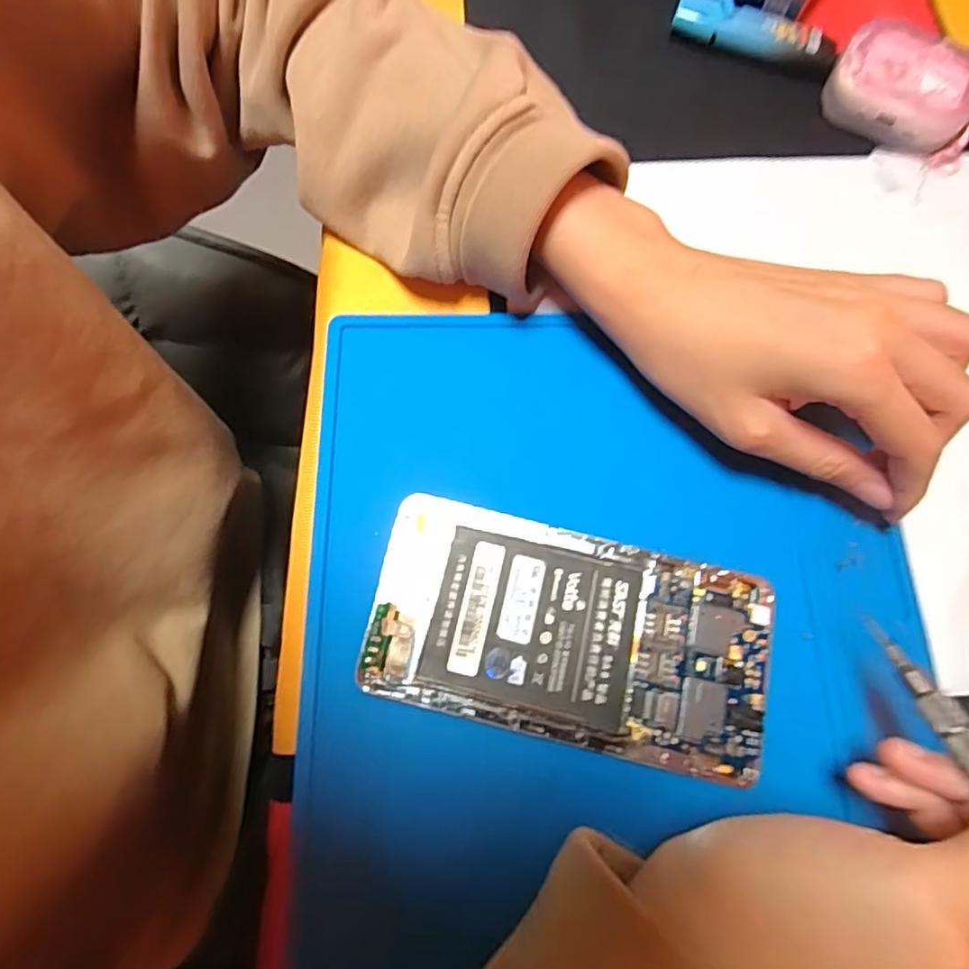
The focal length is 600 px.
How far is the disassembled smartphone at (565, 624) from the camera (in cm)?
21.7
